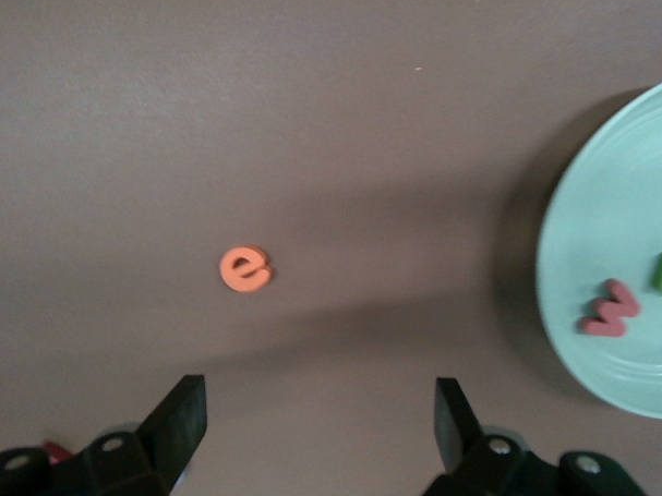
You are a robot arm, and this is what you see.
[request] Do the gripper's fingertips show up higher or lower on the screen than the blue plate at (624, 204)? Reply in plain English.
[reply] The gripper's fingertips are lower in the 2D image.
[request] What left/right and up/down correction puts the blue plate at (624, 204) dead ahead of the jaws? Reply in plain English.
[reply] Shift 166 mm to the right and 69 mm up.
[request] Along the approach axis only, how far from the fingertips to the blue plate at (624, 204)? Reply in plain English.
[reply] Around 80 mm forward.
